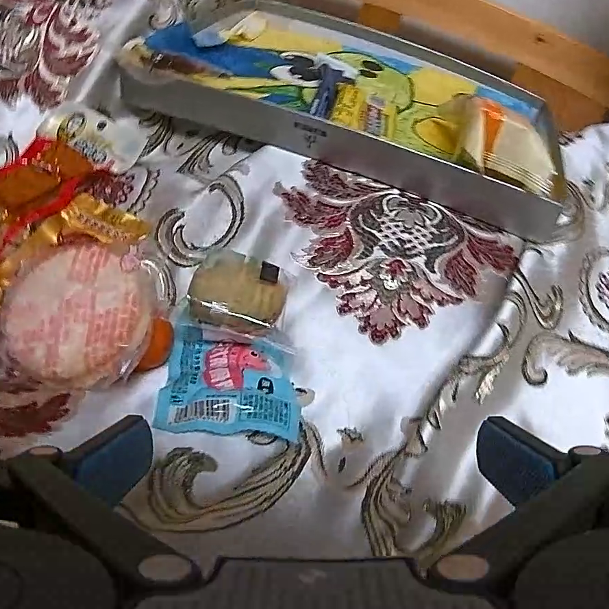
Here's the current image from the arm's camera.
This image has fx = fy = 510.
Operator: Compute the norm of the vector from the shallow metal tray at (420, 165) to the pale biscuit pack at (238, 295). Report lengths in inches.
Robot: 6.2 in.
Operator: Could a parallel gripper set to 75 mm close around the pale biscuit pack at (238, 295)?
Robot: Yes.
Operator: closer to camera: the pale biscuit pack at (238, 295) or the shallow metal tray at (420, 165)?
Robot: The pale biscuit pack.
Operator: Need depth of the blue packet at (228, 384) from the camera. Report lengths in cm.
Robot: 23.2 cm.
